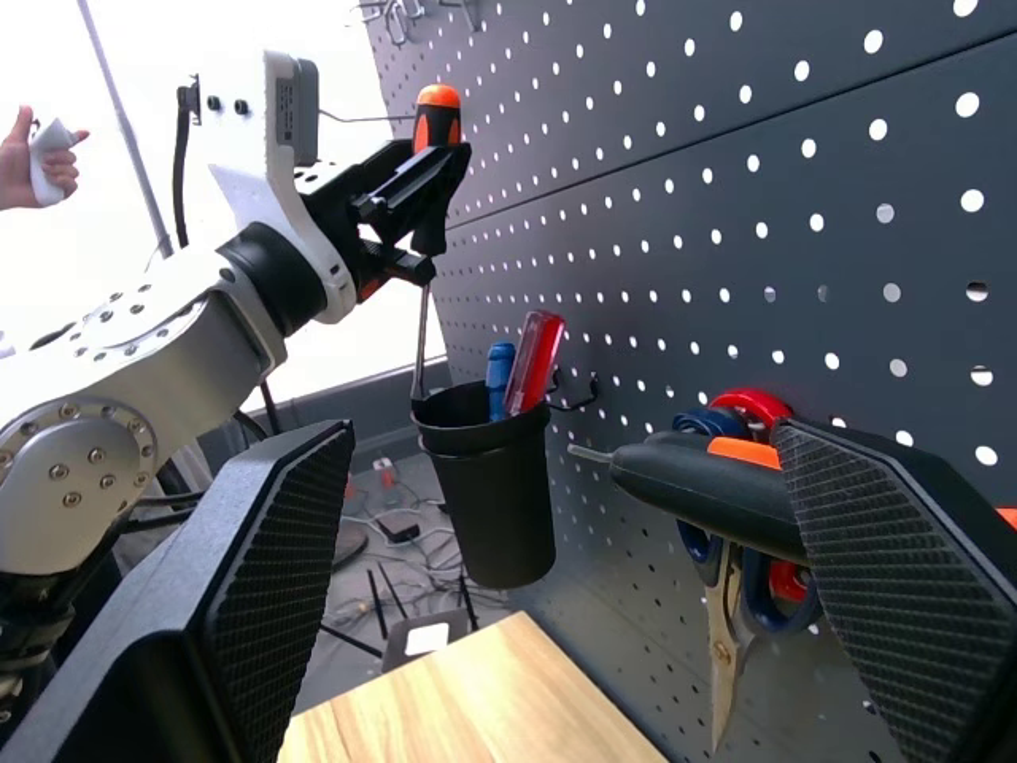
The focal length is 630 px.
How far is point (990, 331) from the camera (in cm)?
16.4
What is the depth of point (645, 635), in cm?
40.9
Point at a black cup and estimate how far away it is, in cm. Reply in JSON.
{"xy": [488, 461], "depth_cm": 34.1}
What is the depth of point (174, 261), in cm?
24.2
